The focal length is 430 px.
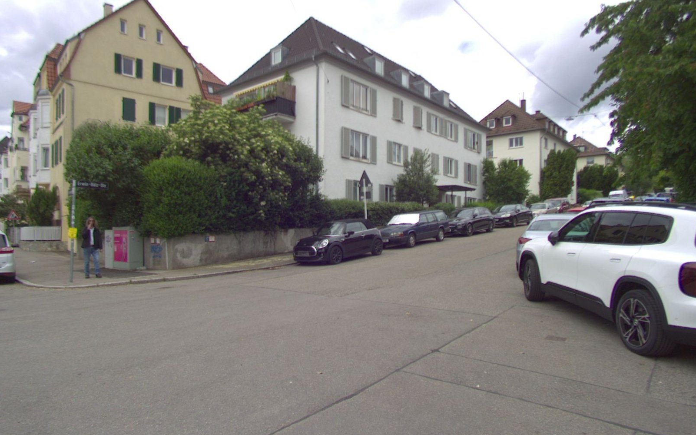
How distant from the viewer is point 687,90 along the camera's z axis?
8676 mm

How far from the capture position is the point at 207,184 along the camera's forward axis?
14.5 meters

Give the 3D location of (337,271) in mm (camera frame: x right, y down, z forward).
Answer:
(-300, 1434, 11868)

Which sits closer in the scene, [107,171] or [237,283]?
[237,283]

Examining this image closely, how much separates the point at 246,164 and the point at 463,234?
460 inches

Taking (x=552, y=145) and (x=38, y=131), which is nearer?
(x=38, y=131)

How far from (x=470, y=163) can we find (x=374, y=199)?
606 inches

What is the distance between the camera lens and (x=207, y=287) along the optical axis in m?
9.93

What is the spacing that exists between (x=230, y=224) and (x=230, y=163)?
216 cm

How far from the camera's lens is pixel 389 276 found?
35.3 ft

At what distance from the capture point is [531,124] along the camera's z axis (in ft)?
182

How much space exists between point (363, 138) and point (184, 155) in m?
14.7

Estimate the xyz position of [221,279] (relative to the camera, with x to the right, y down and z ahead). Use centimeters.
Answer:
(-330, 157, 1107)

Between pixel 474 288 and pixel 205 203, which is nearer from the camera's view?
pixel 474 288

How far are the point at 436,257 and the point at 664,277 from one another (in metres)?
9.33

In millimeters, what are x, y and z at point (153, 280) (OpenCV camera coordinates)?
(-5371, 1694, 11583)

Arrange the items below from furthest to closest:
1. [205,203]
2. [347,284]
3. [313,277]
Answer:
[205,203] → [313,277] → [347,284]

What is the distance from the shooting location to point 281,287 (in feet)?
31.3

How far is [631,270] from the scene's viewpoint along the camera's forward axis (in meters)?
5.16

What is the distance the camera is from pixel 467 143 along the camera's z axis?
39.0m

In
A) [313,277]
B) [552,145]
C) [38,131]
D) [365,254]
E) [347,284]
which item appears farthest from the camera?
[552,145]

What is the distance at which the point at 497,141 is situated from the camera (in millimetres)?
58519

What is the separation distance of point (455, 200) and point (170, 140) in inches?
1045
